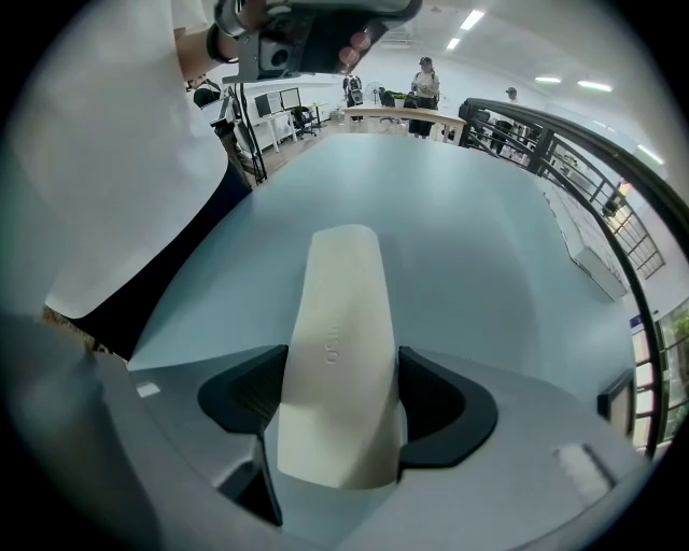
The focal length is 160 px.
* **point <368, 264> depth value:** 10.4 cm
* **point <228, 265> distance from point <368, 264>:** 16.2 cm
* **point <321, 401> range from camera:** 6.2 cm
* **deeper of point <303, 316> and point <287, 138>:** point <287, 138>
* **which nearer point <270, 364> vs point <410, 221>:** point <270, 364>
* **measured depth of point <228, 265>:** 16.4 cm
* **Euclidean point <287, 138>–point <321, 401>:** 576.4 cm
